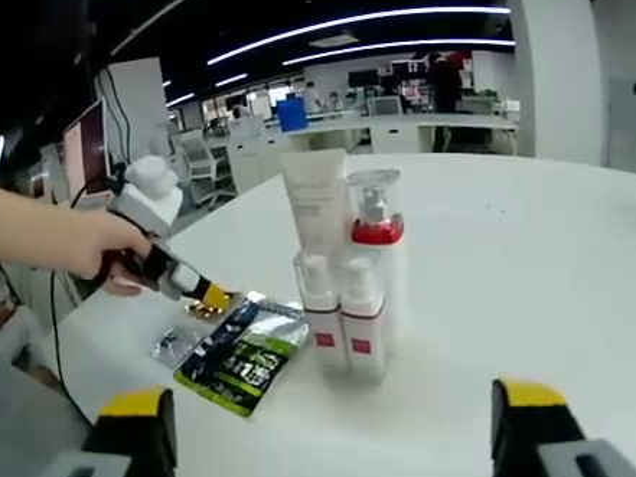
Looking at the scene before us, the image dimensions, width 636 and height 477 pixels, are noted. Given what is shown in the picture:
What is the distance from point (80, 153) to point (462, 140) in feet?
10.046

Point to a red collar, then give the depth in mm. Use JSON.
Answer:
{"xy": [371, 239], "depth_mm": 221}

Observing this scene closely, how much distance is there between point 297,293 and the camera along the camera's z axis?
1.263 ft

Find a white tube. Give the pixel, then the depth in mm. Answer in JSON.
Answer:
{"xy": [319, 203], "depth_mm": 236}

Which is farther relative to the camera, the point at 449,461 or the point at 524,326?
the point at 524,326

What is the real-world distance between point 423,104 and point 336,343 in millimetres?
4460

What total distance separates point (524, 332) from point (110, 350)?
0.506 meters

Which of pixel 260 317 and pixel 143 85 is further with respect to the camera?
pixel 143 85

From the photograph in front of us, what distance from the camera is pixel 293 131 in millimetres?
2733

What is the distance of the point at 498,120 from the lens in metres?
2.252

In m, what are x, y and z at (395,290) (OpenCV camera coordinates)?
(0.062, 0.041, 0.233)

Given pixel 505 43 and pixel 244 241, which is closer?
pixel 244 241

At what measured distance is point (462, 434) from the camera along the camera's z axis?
0.172 m

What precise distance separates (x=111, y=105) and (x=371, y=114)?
3.556 m

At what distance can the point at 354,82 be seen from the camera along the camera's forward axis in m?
4.883

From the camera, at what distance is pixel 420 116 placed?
2.808 metres

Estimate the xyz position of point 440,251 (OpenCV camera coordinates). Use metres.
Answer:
(0.178, 0.018, 0.416)

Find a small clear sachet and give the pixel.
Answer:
(173,340)

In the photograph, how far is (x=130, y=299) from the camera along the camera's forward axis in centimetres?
44.1

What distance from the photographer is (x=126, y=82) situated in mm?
3420
